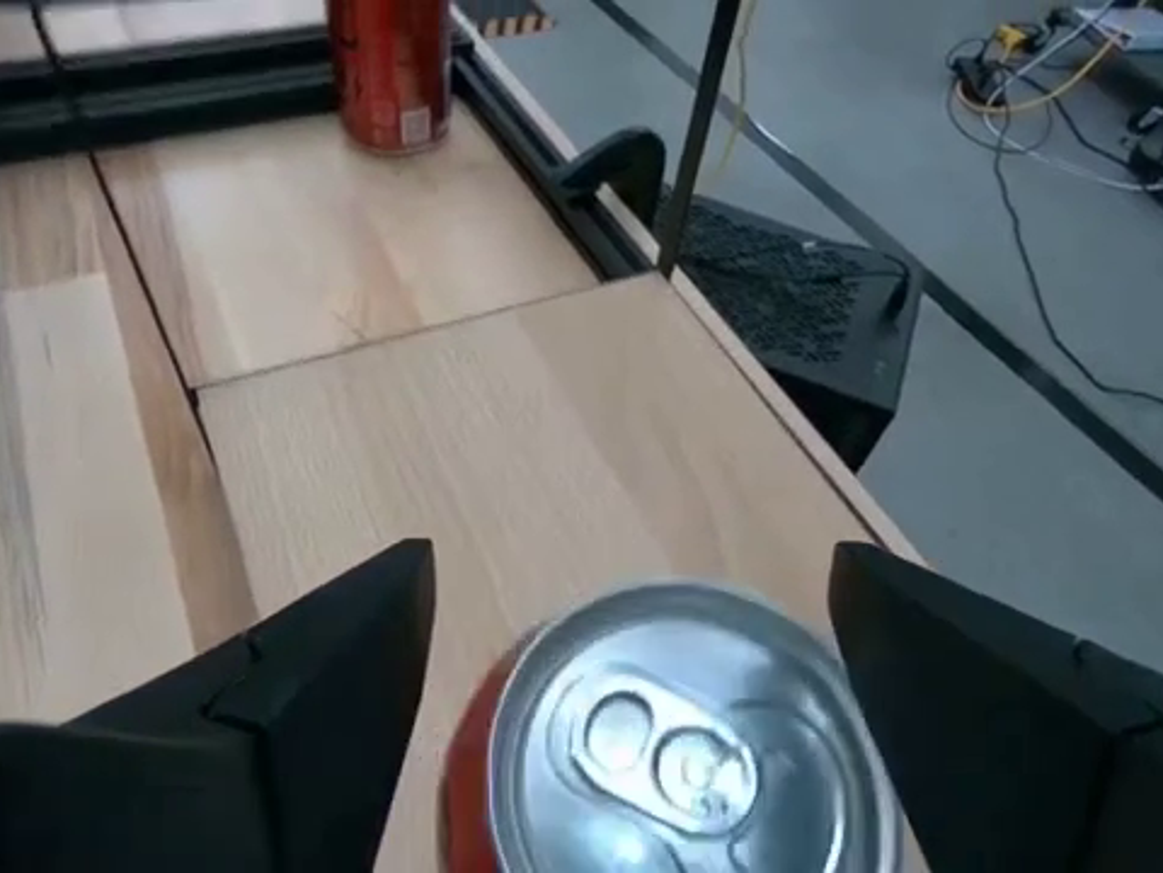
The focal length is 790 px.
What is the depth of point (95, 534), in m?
0.293
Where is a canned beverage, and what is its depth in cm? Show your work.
Location: (400, 81)
Edges: (335, 77), (447, 77)
Apparent span = 447 - 335 = 112 px
Physical span ~ 6.1 cm
Distance from the camera = focal length * physical span / apparent span = 790 * 6.1 / 112 = 43.0 cm
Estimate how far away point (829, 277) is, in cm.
86.3
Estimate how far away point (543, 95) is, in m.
2.160
